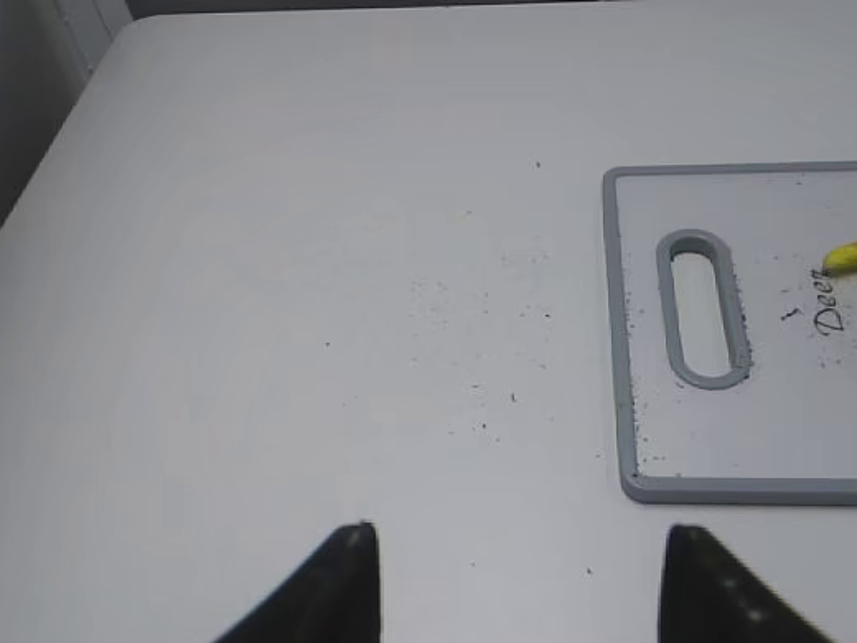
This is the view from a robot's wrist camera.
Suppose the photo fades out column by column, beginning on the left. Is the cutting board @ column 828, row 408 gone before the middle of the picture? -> no
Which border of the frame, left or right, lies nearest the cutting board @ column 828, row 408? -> right
